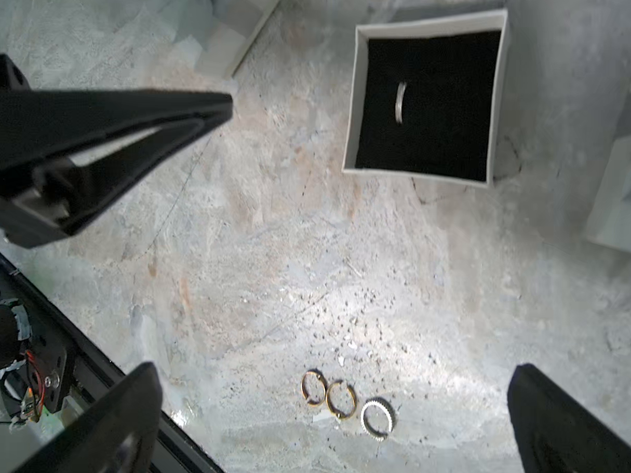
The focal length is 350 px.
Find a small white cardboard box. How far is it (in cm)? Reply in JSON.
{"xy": [482, 21], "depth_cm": 17.4}
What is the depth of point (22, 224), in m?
0.120
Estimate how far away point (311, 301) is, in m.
0.229
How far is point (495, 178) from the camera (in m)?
0.183
